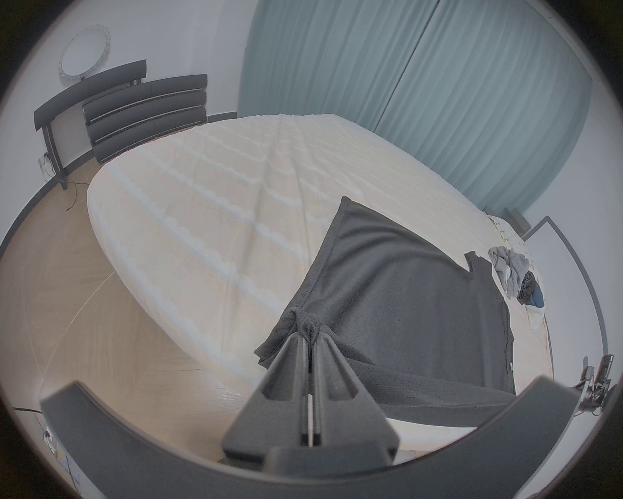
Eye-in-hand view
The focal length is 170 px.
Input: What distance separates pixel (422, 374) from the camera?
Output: Approx. 158 mm.
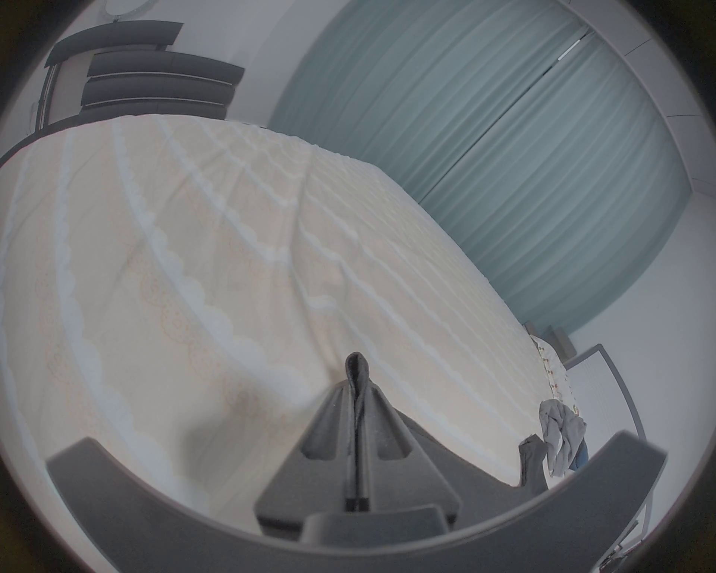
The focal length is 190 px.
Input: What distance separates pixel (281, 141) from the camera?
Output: Approx. 376 mm.
